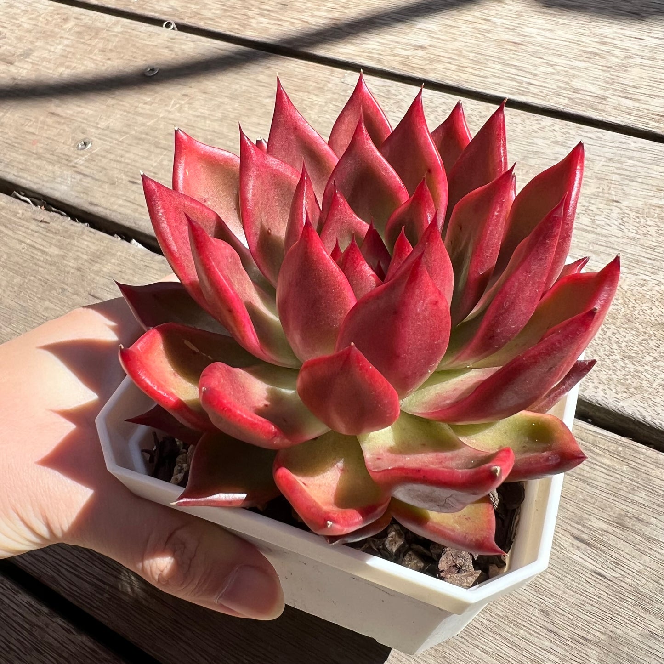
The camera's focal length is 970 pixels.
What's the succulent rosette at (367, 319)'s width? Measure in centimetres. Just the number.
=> 11.4
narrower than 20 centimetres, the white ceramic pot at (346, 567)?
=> Yes
